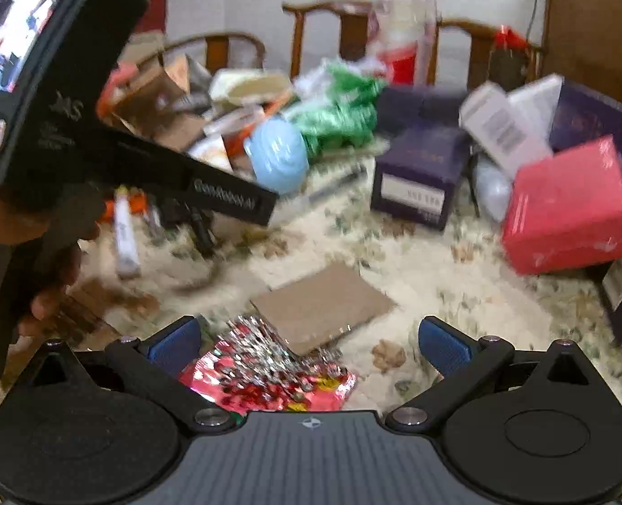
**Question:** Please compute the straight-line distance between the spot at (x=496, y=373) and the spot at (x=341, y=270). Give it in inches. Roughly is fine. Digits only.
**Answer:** 5

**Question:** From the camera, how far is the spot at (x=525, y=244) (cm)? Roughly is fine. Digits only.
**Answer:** 17

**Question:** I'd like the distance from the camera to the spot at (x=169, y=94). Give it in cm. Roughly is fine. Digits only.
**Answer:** 29

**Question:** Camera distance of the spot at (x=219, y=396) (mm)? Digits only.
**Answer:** 126

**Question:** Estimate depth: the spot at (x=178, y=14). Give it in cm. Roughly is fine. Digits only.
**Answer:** 128

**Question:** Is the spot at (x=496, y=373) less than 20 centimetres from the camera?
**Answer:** Yes.

